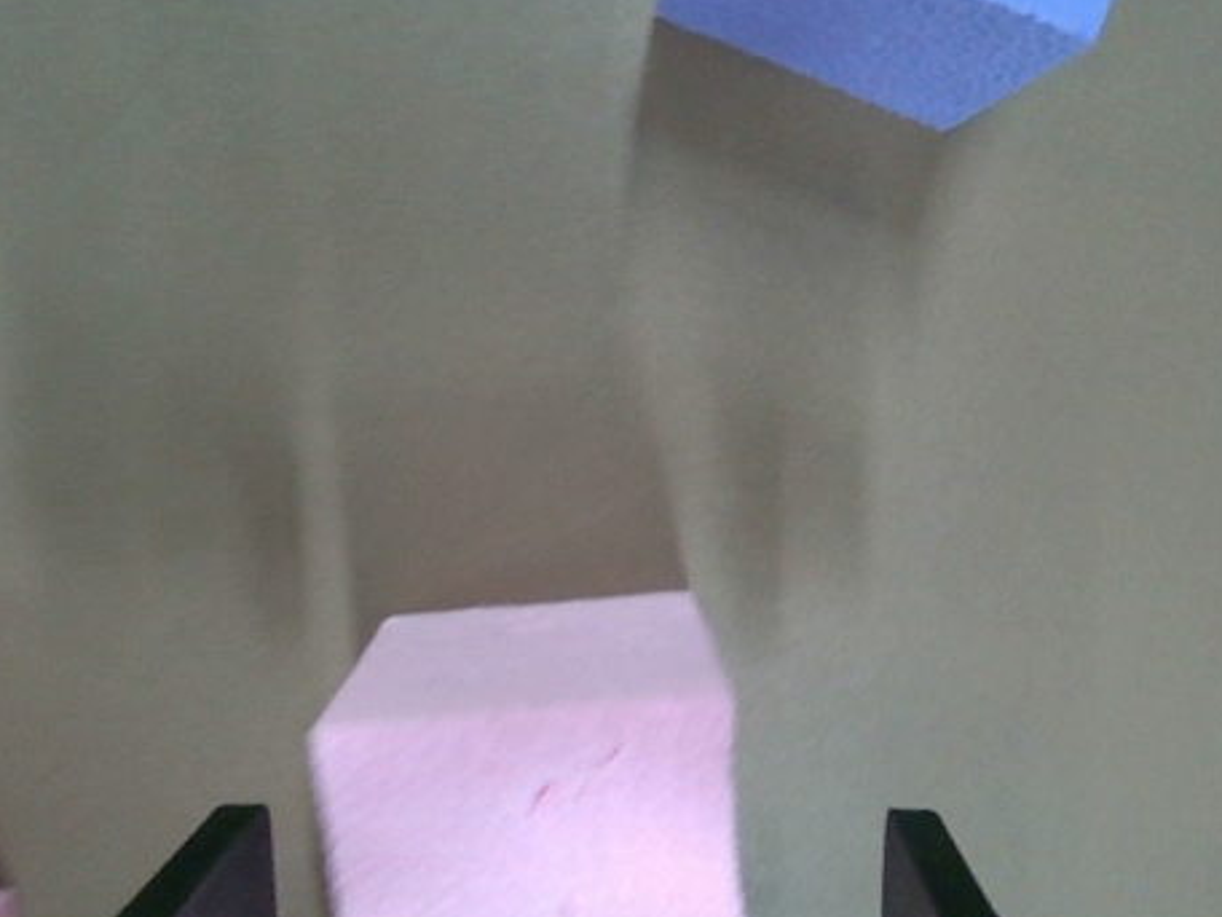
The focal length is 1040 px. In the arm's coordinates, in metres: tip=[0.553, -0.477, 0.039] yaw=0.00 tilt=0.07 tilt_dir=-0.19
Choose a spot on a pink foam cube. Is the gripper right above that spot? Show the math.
Pink foam cube: at (534, 835)
Going straight down, the gripper lands at: (578, 868)
Error right in the picture ≈ -0.005 m
Error up in the picture ≈ 0.019 m
Picture right, in the arm's axes = (cos(yaw), sin(yaw)) = (cos(0.00), sin(0.00)) = (1.000, 0.000)
Picture up, in the arm's axes = (-sin(yaw), cos(yaw)) = (0.000, 1.000)
Move = error right * picture right + error up * picture up = -0.005 * (1.000, 0.000) + 0.019 * (0.000, 1.000) = (-0.005, 0.019) m
Goal = tip + move = (0.553, -0.477) + (-0.005, 0.019) = (0.548, -0.458) m
Distance to move = sqrt((-0.005)^2 + 0.019^2) = 0.01965 m
Lined up (within 0.02 m)? 0.01965 < 0.02, so yes
